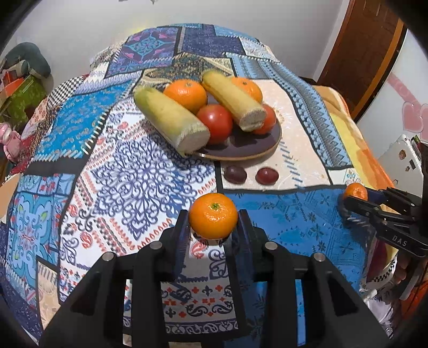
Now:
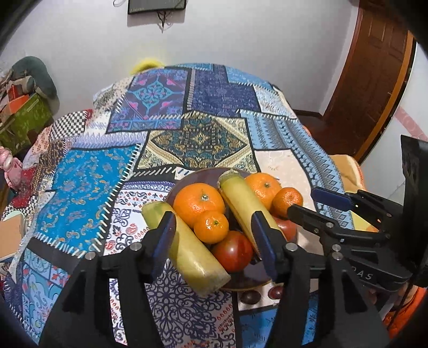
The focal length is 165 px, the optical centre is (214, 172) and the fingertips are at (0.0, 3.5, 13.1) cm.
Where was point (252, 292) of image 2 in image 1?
[236, 167]
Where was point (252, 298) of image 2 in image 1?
[236, 172]
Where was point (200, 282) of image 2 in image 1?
[178, 125]
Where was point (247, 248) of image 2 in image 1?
[227, 116]
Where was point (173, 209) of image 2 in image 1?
[161, 92]
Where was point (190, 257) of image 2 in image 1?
[170, 109]
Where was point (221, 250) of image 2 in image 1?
[202, 113]
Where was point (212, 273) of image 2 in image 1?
[190, 118]
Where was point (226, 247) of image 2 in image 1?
[206, 112]
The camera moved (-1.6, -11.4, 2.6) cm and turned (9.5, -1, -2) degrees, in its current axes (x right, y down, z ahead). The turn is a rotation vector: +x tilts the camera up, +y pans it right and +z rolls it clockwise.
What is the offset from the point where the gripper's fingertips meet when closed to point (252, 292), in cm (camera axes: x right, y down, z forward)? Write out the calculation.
Match in image 1: (236, 167)
Lens distortion: too large to triangulate
Depth by eye: about 14.9 cm
Right of the camera: about 4.3 cm
Down from the camera: about 13.8 cm
From the fingertips = (right, down, depth) - fingertips = (4.3, 13.8, 14.9) - (0.0, 3.5, 13.1) = (4.3, 10.3, 1.8) cm
Would the fingertips close on that exact spot? no
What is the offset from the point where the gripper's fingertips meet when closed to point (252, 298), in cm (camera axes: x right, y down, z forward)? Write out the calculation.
Match in image 1: (236, 172)
Lens distortion: too large to triangulate
Depth by eye: about 14.4 cm
Right of the camera: about 4.2 cm
Down from the camera: about 14.3 cm
From the fingertips = (right, down, depth) - fingertips = (4.2, 14.3, 14.4) - (0.0, 3.5, 13.1) = (4.2, 10.8, 1.3) cm
Would the fingertips close on that exact spot? no
